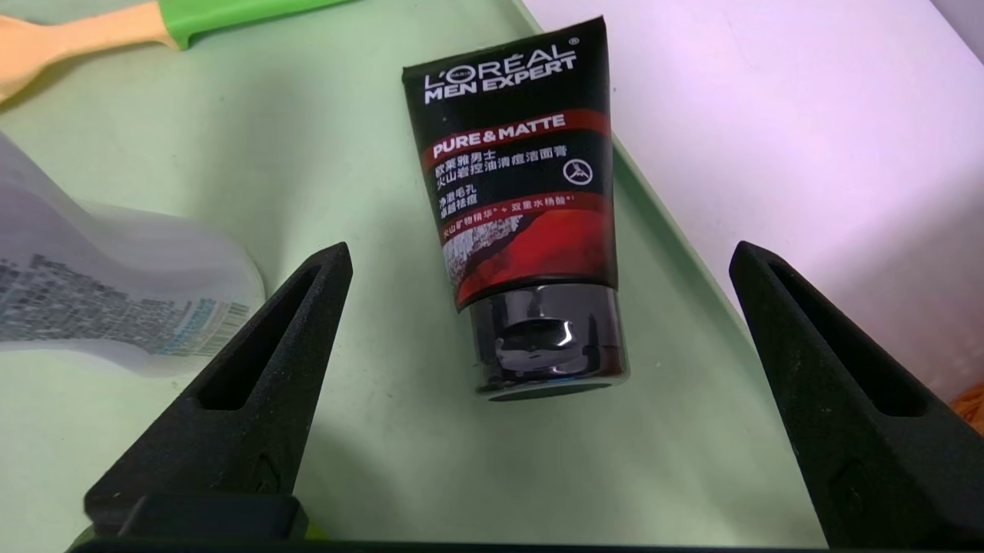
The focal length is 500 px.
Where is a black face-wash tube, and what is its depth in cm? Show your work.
Position in the image: (520, 177)
Opposite edges: (439, 235), (613, 198)
Size in pixels = √((613 - 439)² + (235 - 198)²) = 178 px
Actual size ≈ 5.4 cm
Distance = focal length × actual size / size in pixels = 500 × 5.4 / 178 = 15.2 cm
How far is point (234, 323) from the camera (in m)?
0.15
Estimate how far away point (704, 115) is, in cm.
20.1
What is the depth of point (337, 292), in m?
0.11
